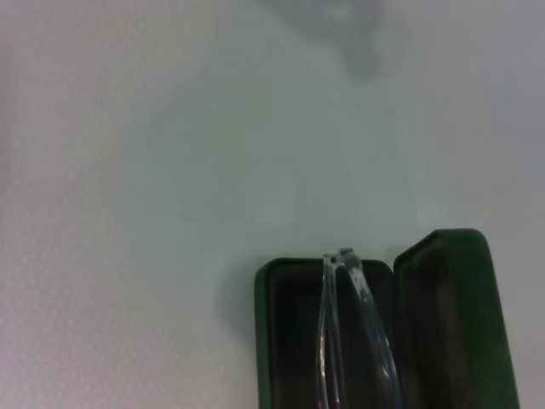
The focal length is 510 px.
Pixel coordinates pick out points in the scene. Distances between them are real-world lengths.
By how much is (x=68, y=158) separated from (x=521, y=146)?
25.7 centimetres

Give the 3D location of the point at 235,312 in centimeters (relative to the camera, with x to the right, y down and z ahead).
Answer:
(-1.8, 4.5, 21.8)

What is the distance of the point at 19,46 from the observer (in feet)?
0.711

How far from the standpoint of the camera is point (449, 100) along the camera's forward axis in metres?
0.306

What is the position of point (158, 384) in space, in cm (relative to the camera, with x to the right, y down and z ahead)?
(-4.5, 6.8, 19.8)

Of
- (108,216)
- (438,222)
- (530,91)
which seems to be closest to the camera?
(108,216)

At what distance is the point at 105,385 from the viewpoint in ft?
0.625

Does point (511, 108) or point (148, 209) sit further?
point (511, 108)

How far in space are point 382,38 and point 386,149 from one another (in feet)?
0.234

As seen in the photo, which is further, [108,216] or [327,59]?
[327,59]

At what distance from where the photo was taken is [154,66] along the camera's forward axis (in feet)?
0.783

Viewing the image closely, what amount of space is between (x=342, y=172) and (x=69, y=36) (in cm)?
14.1

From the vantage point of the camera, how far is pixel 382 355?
0.709ft

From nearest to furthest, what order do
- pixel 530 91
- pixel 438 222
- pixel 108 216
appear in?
1. pixel 108 216
2. pixel 438 222
3. pixel 530 91

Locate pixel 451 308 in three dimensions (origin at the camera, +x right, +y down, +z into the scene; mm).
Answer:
(59, 35, 177)

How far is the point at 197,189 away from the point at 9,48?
0.313 feet

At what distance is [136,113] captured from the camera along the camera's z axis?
8.98 inches

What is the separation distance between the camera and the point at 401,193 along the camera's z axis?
0.892ft

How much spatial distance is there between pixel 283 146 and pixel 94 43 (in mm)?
97

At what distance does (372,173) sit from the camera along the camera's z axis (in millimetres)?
269

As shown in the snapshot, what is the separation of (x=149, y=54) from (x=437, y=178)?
16.3cm

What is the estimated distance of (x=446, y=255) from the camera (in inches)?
7.05

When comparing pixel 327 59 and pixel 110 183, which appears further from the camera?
pixel 327 59
